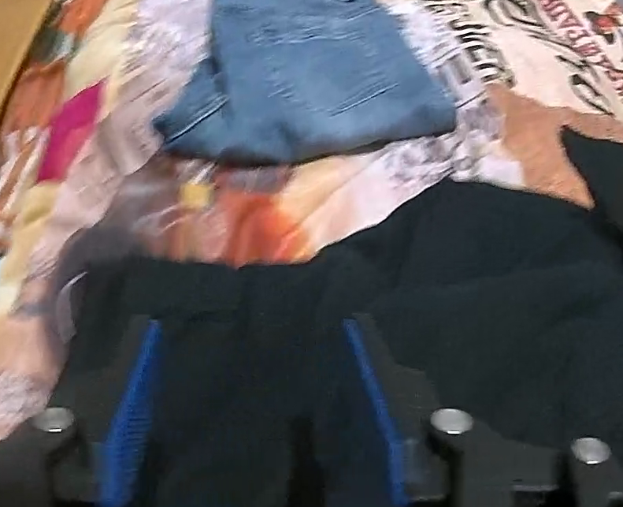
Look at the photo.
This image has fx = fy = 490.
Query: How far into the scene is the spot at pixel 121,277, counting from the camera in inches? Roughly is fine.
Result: 10
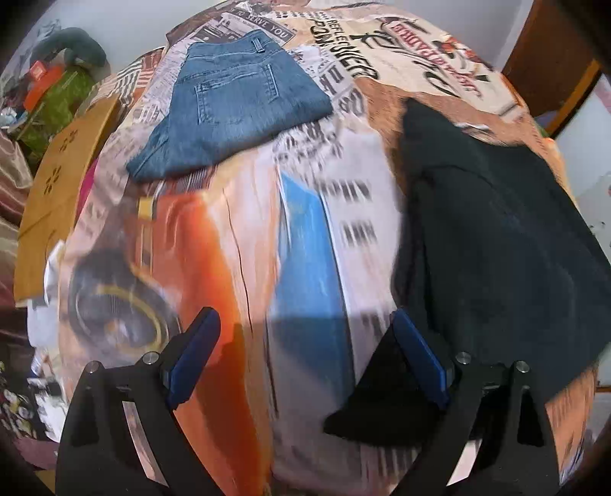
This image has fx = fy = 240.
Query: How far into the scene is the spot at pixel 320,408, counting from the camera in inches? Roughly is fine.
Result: 4
